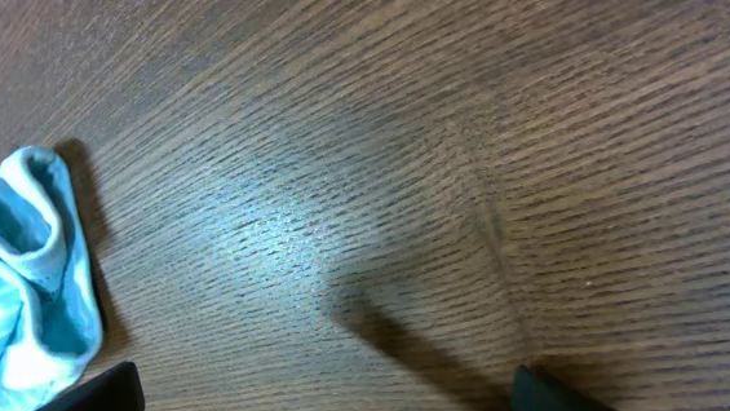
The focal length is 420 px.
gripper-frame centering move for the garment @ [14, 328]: Left 13.2 cm / down 3.6 cm.
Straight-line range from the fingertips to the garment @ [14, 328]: 15.2 cm.
